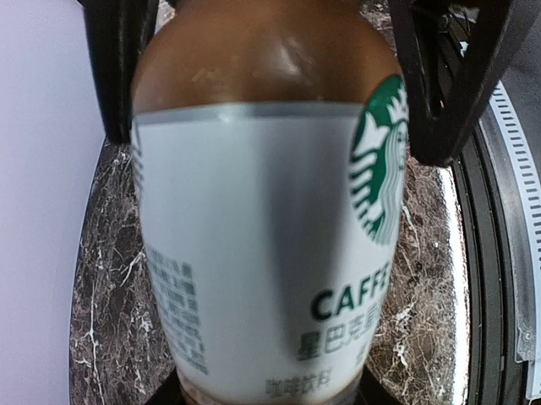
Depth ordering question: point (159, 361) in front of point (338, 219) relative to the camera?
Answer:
No
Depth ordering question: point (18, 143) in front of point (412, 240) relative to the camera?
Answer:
No
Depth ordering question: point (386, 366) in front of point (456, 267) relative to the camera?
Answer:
Yes
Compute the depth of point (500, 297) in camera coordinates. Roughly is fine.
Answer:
Close to 243 mm.
